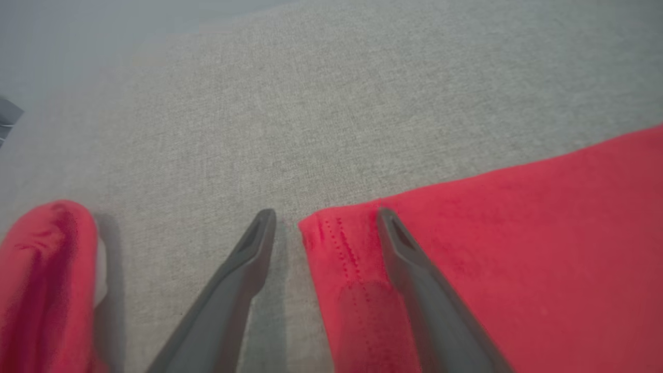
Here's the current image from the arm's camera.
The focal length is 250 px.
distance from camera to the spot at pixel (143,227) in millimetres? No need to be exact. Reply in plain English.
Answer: The z-distance from the camera to the spot at pixel (143,227) is 119mm.
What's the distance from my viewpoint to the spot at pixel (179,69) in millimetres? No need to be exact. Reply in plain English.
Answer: The spot at pixel (179,69) is at a depth of 176mm.
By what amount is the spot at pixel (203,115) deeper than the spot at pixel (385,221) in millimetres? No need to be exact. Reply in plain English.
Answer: Relative to the camera, the spot at pixel (203,115) is deeper than the spot at pixel (385,221) by 55mm.
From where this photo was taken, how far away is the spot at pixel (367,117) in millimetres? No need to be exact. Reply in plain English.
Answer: The distance from the camera to the spot at pixel (367,117) is 131mm.
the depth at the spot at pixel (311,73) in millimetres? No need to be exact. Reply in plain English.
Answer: The spot at pixel (311,73) lies at roughly 152mm from the camera.
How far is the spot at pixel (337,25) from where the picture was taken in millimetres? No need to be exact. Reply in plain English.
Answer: The range from the camera to the spot at pixel (337,25) is 176mm.
